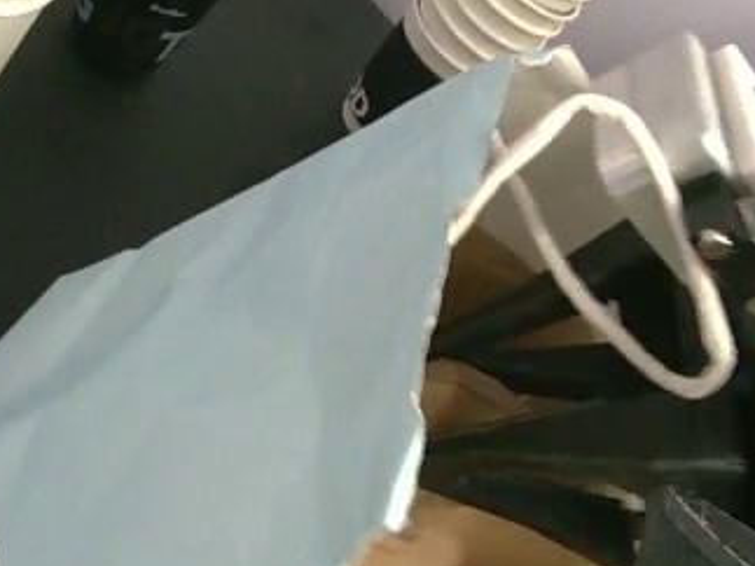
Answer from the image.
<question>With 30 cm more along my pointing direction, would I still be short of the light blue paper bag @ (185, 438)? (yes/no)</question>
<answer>No</answer>
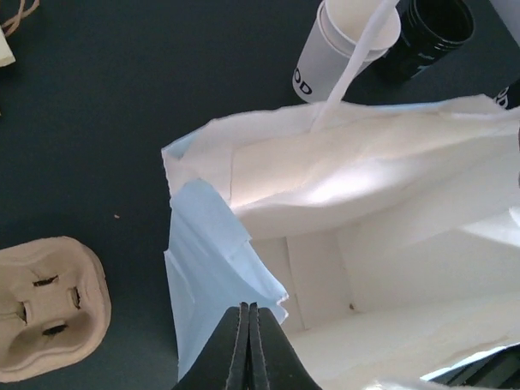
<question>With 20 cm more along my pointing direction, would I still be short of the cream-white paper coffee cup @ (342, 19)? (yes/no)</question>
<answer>Yes</answer>
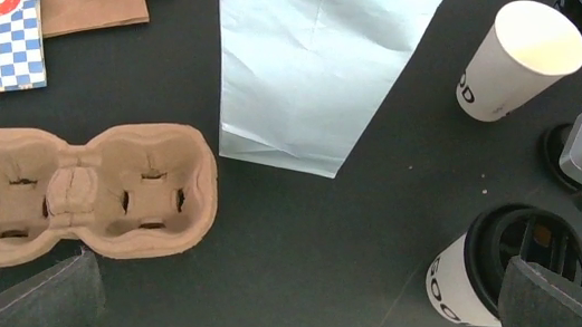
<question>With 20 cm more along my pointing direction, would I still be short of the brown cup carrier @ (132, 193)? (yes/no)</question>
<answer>Yes</answer>
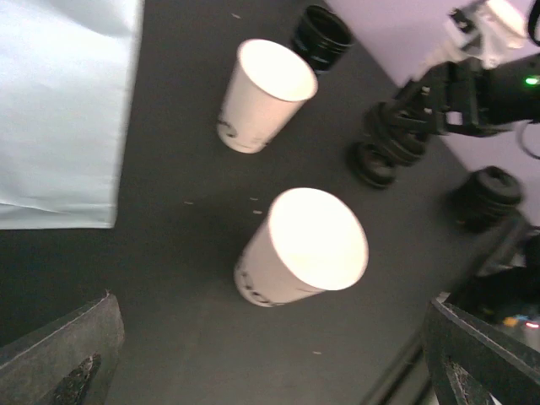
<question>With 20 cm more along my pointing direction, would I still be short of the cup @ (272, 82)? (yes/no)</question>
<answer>Yes</answer>
